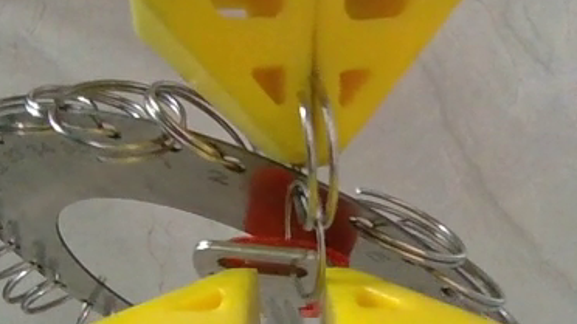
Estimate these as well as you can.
Query: how much sideways and how much vertical for the gripper to target the key at pixel (234, 255)
Result: Left 0.9 centimeters and up 0.1 centimeters.
Query: how far forward must the claw go to be level with the key at pixel (234, 255)
Result: 0.9 centimeters.
